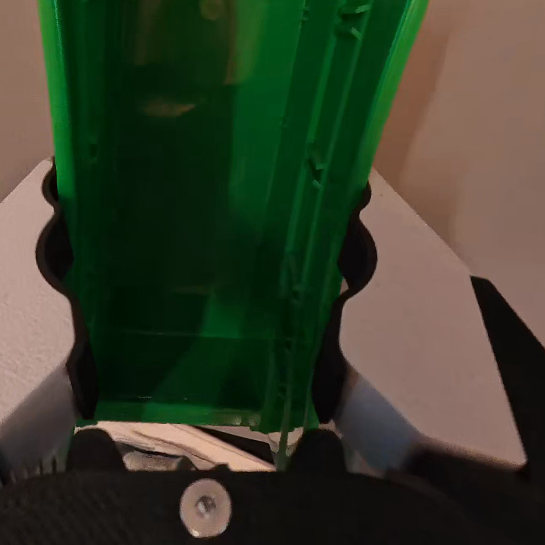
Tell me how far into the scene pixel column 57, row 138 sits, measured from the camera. 4.1 inches
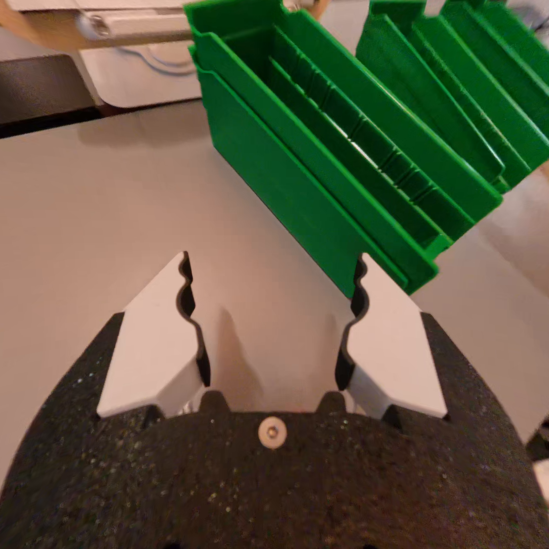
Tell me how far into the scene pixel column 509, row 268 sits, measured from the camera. 13.3 inches
